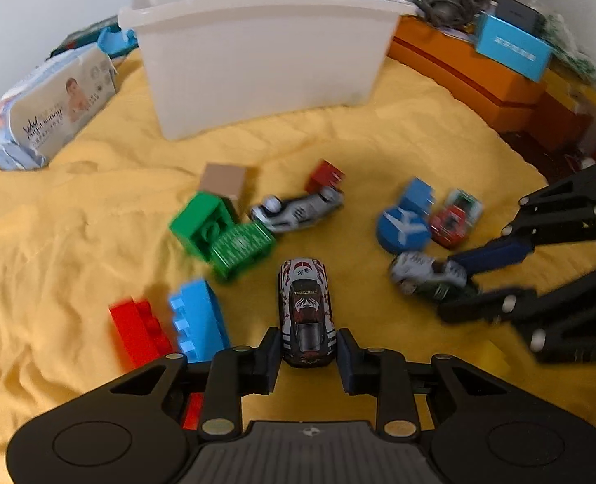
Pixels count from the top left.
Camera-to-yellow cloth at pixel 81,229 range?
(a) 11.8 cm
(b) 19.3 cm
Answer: (b) 19.3 cm
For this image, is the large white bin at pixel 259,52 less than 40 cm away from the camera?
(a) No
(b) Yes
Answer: (b) Yes
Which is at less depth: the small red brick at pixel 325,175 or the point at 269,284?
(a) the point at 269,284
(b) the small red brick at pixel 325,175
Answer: (a) the point at 269,284
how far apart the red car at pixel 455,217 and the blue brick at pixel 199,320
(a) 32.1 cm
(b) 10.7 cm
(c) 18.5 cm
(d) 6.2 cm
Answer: (c) 18.5 cm
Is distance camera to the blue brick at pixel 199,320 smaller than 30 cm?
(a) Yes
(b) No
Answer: (a) Yes
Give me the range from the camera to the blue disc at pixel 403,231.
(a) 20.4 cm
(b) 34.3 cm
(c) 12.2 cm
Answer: (a) 20.4 cm
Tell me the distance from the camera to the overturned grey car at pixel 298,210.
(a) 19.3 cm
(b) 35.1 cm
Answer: (a) 19.3 cm
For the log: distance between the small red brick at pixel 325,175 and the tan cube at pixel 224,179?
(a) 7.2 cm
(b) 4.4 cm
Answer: (a) 7.2 cm
